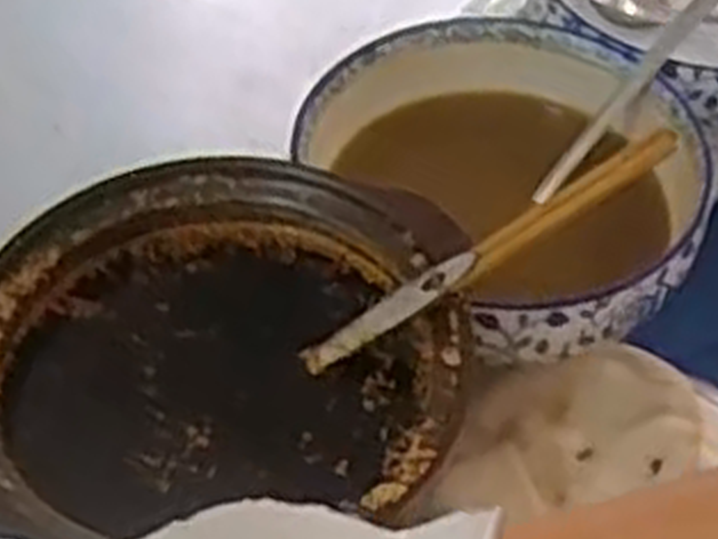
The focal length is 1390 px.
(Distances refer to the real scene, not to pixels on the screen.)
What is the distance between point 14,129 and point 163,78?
250mm

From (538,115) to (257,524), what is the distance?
44.2 centimetres

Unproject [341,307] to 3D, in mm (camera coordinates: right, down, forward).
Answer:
(-8, 18, 671)

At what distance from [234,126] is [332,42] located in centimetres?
23.0

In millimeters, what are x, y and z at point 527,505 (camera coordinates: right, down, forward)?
(89, 125, 740)

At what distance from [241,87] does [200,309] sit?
4.796ft

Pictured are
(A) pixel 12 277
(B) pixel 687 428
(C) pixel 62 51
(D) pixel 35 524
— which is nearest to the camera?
(D) pixel 35 524

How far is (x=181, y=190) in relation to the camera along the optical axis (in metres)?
0.690

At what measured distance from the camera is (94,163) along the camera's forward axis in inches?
84.43

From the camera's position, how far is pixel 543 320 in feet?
2.326

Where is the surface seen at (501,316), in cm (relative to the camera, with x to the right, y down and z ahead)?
(7.1, 2.3, 69.6)

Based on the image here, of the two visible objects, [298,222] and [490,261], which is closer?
[490,261]

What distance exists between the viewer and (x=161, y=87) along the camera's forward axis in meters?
2.117

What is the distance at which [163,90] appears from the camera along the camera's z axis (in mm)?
2116

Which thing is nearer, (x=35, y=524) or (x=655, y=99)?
(x=35, y=524)

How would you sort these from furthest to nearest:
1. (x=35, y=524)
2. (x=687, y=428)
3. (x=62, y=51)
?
(x=62, y=51)
(x=687, y=428)
(x=35, y=524)

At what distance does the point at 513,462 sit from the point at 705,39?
332mm

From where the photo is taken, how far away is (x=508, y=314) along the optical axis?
697 millimetres

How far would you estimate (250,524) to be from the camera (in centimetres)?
46.7

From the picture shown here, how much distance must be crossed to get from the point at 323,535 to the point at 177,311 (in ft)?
0.748

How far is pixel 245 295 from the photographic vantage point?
680 mm

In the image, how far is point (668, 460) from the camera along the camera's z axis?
0.755m
